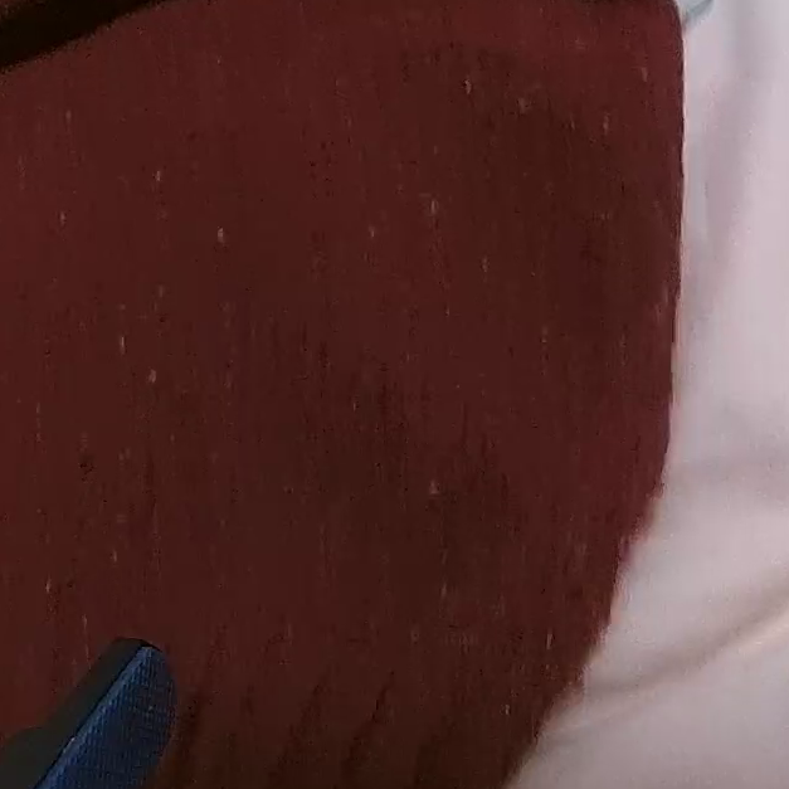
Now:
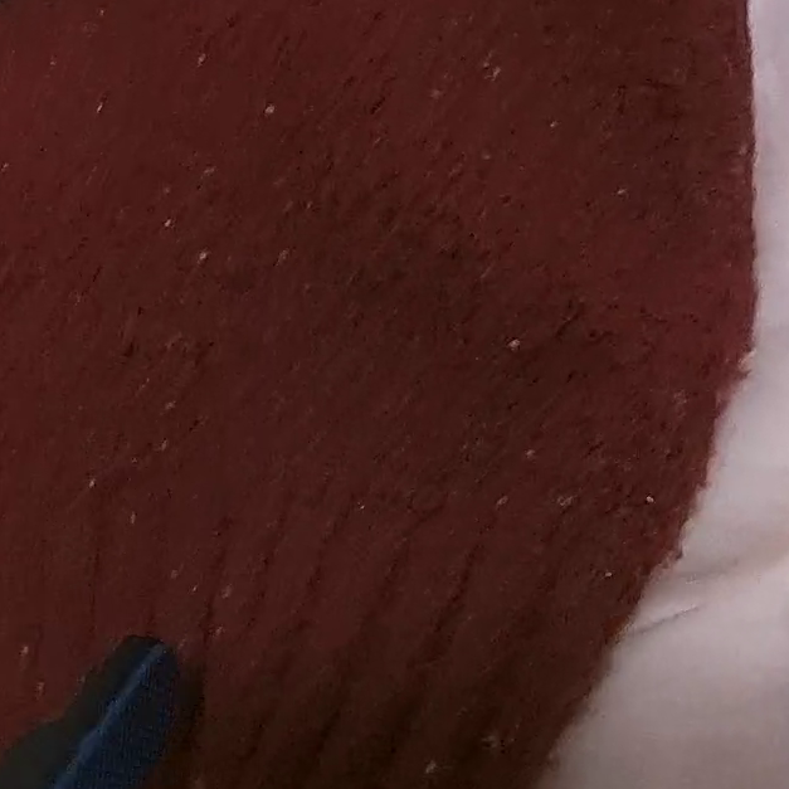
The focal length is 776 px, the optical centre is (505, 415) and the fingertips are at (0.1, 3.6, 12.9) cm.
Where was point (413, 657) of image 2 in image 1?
[332, 774]
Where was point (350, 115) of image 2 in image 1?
[296, 243]
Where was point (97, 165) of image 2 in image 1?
[60, 272]
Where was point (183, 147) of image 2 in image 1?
[140, 263]
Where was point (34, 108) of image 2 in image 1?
[4, 206]
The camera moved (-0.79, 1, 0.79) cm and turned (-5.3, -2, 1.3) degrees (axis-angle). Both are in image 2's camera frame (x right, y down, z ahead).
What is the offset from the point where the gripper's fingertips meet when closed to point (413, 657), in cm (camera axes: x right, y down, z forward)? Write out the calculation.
In image 1: (332, 774)
Lens distortion: too large to triangulate
Depth ≈ 10.4 cm
Right of the camera ≈ -1.3 cm
Down from the camera ≈ 3.4 cm
From the fingertips = (right, down, depth) − fingertips = (-1.3, 3.4, 10.4) − (0.1, 3.6, 12.9) = (-1.4, -0.2, -2.5) cm
Would closing now pinch that exact spot? yes
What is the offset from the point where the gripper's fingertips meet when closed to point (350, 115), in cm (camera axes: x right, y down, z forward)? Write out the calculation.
In image 1: (296, 243)
Lens distortion: too large to triangulate
Depth ≈ 13.6 cm
Right of the camera ≈ -2.9 cm
Down from the camera ≈ -5.6 cm
From the fingertips = (right, down, depth) − fingertips = (-2.9, -5.6, 13.6) − (0.1, 3.6, 12.9) = (-3.0, -9.2, 0.7) cm
Would closing now pinch that exact spot? no
